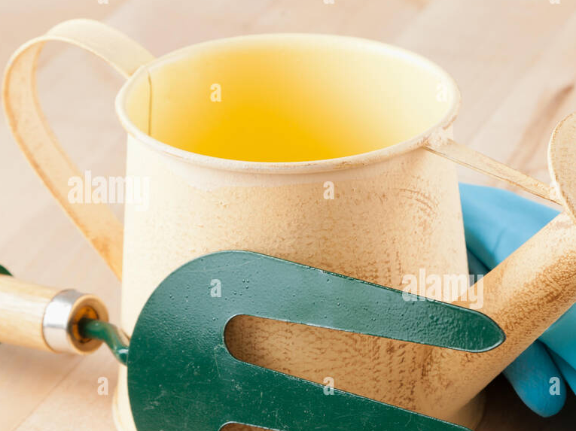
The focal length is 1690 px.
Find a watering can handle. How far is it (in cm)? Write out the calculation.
Pixel: (44, 137)
Opposite edges: (58, 25), (117, 276)
Span in the image = √((117 − 58)² + (276 − 25)²) = 258 px
Physical span ≈ 9.8 cm
Depth = focal length × physical span / span in the image = 1690 × 9.8 / 258 = 64.2 cm
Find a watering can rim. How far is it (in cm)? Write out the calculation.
Pixel: (294, 164)
Opposite edges: (118, 114), (458, 105)
Span in the image = √((458 − 118)² + (114 − 105)²) = 340 px
Physical span ≈ 11.5 cm
Depth = focal length × physical span / span in the image = 1690 × 11.5 / 340 = 57.2 cm
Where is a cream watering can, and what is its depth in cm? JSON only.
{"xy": [352, 215], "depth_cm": 57.4}
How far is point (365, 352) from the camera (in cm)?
59.3
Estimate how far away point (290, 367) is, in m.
0.591
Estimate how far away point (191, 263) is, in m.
0.581
